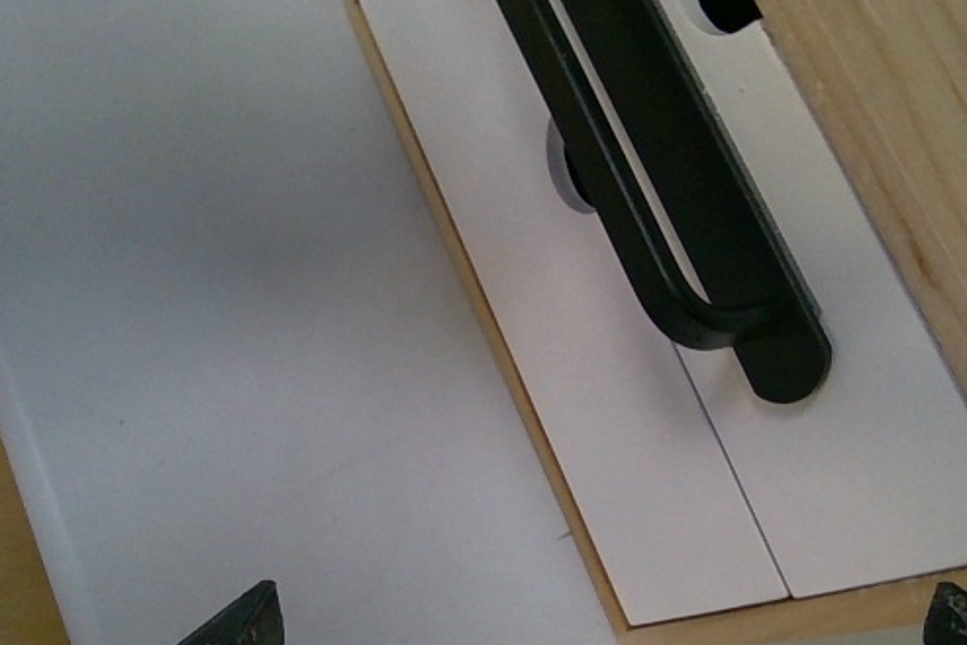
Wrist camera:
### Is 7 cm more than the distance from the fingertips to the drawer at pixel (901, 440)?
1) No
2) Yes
1)

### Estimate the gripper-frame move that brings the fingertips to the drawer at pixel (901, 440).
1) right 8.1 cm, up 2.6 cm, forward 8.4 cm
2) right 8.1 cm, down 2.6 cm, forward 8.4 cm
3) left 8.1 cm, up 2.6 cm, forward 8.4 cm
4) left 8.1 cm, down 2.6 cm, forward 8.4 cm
2)

